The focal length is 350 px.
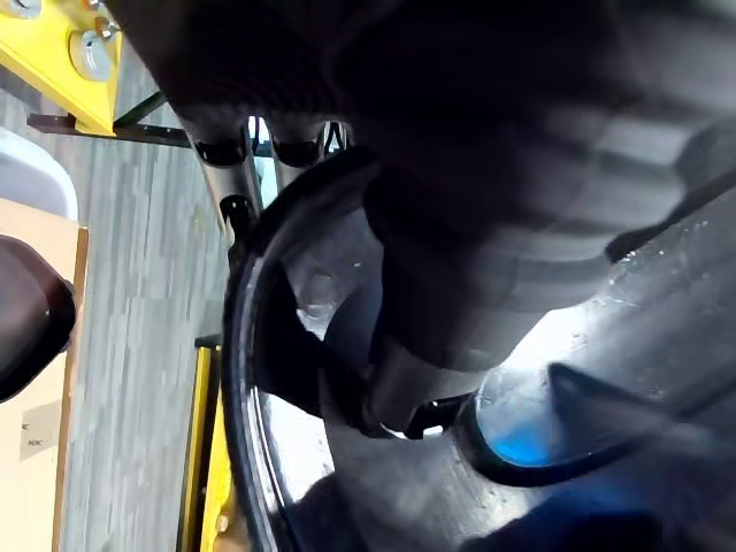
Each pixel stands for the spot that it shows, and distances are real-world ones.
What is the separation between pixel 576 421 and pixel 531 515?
0.036 metres

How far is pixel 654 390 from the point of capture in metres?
0.125

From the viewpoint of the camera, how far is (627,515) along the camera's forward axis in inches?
4.43

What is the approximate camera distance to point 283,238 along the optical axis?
3.82 inches

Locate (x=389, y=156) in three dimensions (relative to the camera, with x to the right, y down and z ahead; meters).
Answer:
(0.002, -0.022, 0.057)

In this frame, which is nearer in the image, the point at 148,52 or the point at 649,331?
the point at 148,52

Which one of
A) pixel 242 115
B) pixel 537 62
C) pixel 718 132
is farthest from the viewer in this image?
pixel 242 115

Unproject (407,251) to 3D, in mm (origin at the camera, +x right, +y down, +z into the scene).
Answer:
(6, -7, 62)

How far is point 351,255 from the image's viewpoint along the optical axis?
0.106 m

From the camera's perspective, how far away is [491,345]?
2.71 inches

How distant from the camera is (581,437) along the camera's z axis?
12.7cm

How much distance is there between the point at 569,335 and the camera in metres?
0.129

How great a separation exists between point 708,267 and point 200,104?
0.170 m

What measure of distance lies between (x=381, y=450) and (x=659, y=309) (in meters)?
0.113

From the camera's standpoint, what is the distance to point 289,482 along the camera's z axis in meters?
0.104

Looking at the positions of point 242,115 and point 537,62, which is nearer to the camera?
point 537,62

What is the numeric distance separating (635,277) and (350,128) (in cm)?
12.1

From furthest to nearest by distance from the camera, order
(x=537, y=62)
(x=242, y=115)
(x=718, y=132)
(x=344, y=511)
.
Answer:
(x=344, y=511), (x=242, y=115), (x=718, y=132), (x=537, y=62)

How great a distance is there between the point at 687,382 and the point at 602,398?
0.103 feet

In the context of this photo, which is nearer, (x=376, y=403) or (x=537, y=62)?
(x=537, y=62)

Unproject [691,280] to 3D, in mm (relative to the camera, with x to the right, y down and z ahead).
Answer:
(115, -4, 124)

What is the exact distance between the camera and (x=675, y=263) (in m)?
0.124

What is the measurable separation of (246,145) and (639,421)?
6.76 inches
